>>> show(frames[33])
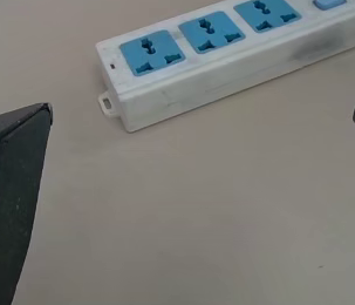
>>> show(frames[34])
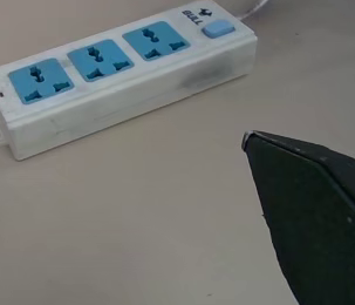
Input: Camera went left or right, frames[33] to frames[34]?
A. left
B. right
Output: B
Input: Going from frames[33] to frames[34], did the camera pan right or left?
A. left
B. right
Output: B
